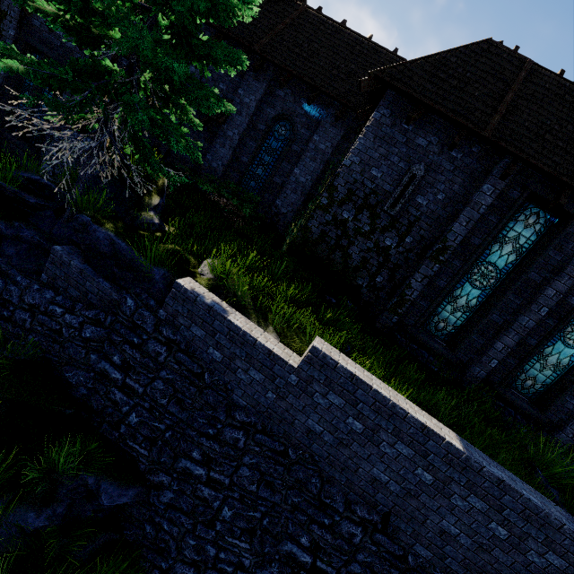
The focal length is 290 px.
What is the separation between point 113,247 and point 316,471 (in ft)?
21.4

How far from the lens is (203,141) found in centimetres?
1312

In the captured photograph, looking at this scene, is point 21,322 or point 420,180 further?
point 420,180

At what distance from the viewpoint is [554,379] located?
8.55 metres

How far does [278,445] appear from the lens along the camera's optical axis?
19.1 feet

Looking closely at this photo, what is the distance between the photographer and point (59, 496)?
5328 millimetres

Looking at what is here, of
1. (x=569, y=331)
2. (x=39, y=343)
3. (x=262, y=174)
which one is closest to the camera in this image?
(x=39, y=343)

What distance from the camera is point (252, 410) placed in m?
5.90

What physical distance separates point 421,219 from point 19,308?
1080cm

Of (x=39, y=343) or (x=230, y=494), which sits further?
(x=39, y=343)

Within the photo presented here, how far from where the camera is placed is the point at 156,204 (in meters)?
8.20

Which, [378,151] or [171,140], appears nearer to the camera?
[171,140]

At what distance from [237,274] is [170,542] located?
236 inches

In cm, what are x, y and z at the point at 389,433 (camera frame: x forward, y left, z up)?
(527, -189, -269)

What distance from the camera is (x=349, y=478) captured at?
5.61 metres

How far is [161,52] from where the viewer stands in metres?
5.35

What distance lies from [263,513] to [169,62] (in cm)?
893

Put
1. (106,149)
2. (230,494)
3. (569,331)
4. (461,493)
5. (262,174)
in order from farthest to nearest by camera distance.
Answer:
(262,174) > (569,331) > (106,149) > (230,494) > (461,493)

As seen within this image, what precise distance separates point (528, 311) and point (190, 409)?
364 inches

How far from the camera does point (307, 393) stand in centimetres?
555

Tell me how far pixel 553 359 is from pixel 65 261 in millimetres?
13310

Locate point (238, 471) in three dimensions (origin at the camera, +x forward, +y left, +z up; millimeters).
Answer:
(5922, 1009, -3803)

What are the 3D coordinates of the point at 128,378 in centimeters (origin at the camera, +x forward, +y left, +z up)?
(620, 342, -197)
